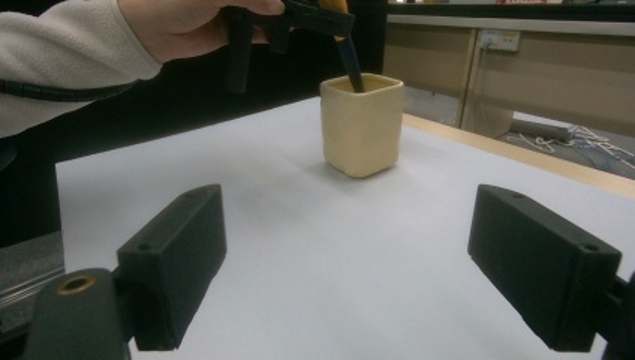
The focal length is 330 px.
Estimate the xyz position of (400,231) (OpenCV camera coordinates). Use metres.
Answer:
(0.082, 0.051, 0.322)

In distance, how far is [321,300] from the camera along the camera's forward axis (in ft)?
0.834

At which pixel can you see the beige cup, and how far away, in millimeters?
(361, 125), 371 millimeters

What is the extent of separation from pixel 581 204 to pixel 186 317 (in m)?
0.413

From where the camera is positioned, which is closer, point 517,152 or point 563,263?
point 563,263

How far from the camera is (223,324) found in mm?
240

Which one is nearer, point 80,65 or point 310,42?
point 80,65

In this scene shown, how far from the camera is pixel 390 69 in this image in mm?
2060

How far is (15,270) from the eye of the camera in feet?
3.809

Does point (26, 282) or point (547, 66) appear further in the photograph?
point (547, 66)

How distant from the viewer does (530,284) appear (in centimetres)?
7.9

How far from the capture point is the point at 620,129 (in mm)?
1332

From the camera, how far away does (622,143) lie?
199.5 centimetres

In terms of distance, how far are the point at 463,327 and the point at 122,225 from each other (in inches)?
13.38

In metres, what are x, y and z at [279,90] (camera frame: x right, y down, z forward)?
(-0.137, -0.322, 1.179)

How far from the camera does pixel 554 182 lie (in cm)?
38.5

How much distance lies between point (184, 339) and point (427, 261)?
203 millimetres

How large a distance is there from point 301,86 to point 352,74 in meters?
0.875
